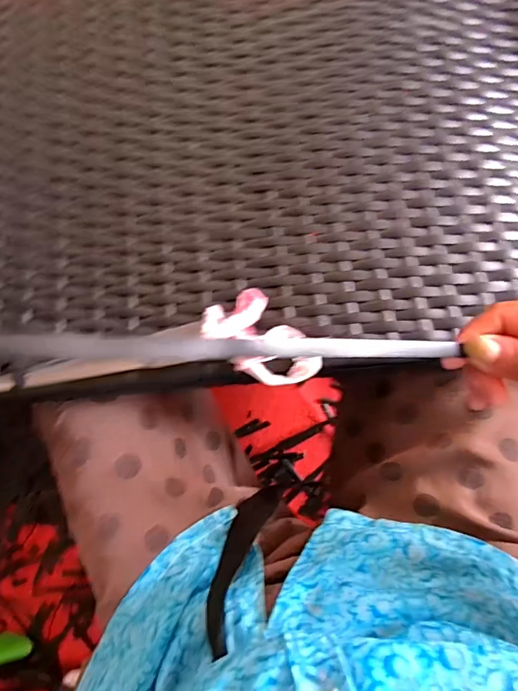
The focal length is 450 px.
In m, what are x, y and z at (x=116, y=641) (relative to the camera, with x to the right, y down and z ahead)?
(-0.107, 0.222, 0.343)

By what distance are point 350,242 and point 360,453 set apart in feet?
0.658

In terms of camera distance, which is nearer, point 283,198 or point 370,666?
point 370,666

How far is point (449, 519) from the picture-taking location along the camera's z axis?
355 millimetres

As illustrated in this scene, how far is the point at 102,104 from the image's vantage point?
39.7 cm

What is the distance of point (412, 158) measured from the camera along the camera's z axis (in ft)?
1.307

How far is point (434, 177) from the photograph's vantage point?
0.393m

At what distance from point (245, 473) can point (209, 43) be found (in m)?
0.424

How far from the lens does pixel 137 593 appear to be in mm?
344

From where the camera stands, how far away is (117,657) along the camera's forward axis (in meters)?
0.332

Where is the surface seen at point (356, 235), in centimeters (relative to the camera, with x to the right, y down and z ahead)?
(8.1, -9.2, 37.5)

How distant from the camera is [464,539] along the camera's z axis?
1.121 feet

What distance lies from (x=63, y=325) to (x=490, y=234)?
14.06 inches

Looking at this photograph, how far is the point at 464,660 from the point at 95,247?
35.6cm

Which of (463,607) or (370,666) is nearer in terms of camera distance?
(370,666)

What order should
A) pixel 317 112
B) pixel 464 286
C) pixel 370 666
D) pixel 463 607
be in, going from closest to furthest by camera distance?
pixel 370 666 < pixel 463 607 < pixel 464 286 < pixel 317 112

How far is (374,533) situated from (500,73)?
450mm

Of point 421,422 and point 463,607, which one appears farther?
point 421,422

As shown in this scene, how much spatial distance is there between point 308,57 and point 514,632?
0.492 meters

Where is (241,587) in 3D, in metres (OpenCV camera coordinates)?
(-0.013, 0.170, 0.320)

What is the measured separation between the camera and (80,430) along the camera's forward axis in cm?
36.2

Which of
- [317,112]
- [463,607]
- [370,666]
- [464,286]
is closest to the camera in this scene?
[370,666]

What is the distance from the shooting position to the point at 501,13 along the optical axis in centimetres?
45.9
